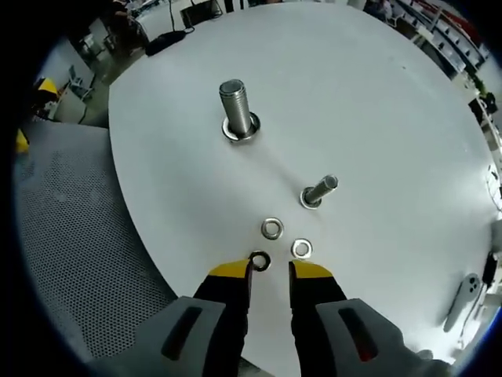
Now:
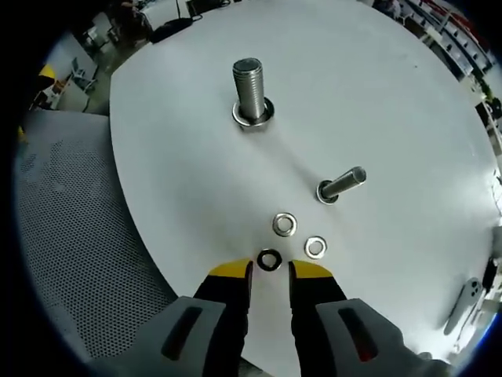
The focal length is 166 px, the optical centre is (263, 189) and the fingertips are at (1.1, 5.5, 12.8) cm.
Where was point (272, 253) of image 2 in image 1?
[262, 254]
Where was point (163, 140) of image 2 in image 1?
[160, 152]
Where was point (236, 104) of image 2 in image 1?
[225, 120]
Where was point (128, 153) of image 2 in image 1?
[127, 164]
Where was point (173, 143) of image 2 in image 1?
[169, 155]
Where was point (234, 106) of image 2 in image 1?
[224, 121]
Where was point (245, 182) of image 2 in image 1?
[236, 191]
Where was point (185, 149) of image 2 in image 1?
[180, 161]
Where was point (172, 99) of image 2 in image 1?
[167, 113]
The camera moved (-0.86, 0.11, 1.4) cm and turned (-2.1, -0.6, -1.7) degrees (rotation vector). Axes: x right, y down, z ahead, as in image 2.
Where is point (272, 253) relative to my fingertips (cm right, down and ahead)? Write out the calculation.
Same point in image 1: (262, 254)
Lens distortion: too large to triangulate
Depth by eye ≈ 12.5 cm
Right of the camera ≈ 0.8 cm
Down from the camera ≈ 5.1 cm
Offset = (right, down, depth) - fingertips = (0.8, 5.1, 12.5) - (1.1, 5.5, 12.8) = (-0.3, -0.4, -0.3) cm
Would the fingertips close on that exact spot? yes
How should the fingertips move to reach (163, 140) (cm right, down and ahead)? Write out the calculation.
Same point in image 1: (160, 152)
Lens distortion: too large to triangulate
Depth by eye ≈ 14.9 cm
Right of the camera ≈ -10.7 cm
Down from the camera ≈ -5.3 cm
Offset = (right, down, depth) - fingertips = (-10.7, -5.3, 14.9) - (1.1, 5.5, 12.8) = (-11.8, -10.8, 2.1) cm
Would the fingertips close on that exact spot? no
